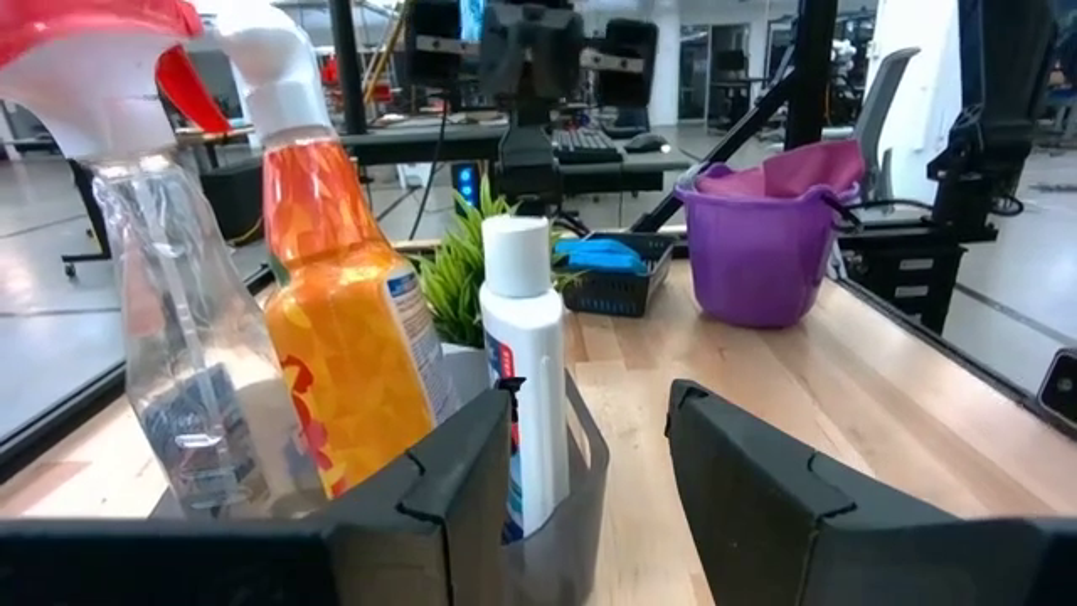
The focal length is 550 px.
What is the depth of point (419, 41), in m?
0.396
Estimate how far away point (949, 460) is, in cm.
34.1
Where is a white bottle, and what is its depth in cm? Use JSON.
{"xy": [524, 364], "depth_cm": 21.0}
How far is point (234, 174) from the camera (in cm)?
393.6
